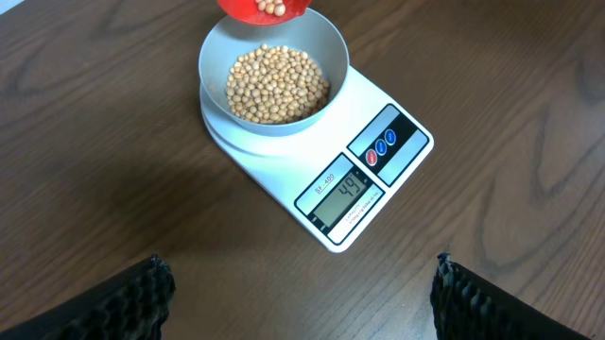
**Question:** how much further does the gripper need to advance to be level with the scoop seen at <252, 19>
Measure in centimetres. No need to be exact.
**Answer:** About 17 centimetres

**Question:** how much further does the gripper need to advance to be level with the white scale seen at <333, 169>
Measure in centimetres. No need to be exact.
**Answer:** About 18 centimetres

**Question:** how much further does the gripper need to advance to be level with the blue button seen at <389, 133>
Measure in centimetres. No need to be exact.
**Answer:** About 21 centimetres

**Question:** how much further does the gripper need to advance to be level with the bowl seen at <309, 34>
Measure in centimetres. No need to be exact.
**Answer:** About 23 centimetres

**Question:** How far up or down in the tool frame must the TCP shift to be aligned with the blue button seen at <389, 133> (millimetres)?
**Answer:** 27 millimetres down

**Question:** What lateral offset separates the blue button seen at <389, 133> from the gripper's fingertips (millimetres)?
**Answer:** 83 millimetres to the right

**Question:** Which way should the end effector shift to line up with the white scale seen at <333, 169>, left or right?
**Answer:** Right

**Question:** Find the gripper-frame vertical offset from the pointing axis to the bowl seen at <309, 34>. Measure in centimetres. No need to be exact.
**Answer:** 6 centimetres up

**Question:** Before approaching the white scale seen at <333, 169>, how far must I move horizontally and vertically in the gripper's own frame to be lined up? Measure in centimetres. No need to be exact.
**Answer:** 3 centimetres to the right / 5 centimetres down

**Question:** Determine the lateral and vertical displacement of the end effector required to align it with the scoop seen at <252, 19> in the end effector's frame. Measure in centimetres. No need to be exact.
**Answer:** 4 centimetres to the left / 7 centimetres up

